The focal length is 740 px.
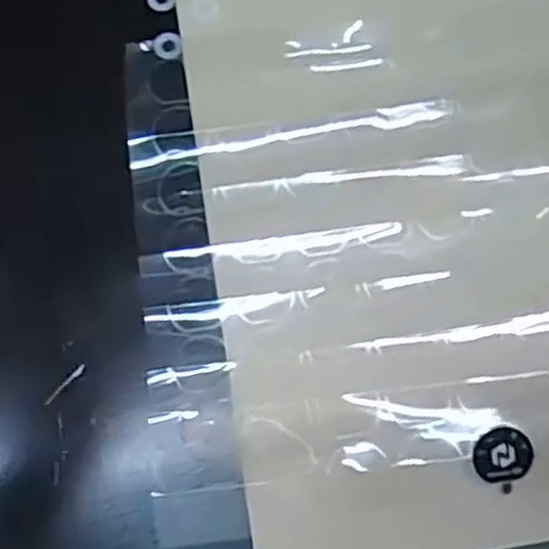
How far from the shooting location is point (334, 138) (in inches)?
13.68

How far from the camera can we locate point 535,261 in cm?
33.1

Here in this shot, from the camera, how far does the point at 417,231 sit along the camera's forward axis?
339 millimetres

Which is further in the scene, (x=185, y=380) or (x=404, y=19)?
(x=404, y=19)

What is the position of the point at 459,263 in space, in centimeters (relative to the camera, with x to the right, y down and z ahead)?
(8.4, -0.5, 33.4)

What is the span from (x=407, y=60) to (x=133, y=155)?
141 millimetres

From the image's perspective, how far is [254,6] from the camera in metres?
0.37

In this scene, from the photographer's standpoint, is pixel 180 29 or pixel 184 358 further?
pixel 180 29

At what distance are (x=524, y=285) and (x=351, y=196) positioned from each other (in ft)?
0.29

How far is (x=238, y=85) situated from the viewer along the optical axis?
14.13 inches

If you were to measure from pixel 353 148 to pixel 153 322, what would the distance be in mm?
122

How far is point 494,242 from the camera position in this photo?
1.098ft

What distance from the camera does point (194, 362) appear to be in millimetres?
324

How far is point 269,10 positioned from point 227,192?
100mm

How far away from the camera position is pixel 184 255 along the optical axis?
336 millimetres

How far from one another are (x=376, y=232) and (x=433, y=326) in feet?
0.16

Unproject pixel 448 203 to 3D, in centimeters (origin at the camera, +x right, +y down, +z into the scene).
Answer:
(8.1, -3.3, 34.3)

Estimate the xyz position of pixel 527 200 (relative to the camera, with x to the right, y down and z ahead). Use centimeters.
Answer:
(11.8, -3.4, 34.2)

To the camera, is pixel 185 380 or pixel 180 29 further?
pixel 180 29

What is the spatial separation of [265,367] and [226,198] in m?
0.08

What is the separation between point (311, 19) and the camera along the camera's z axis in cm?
36.5
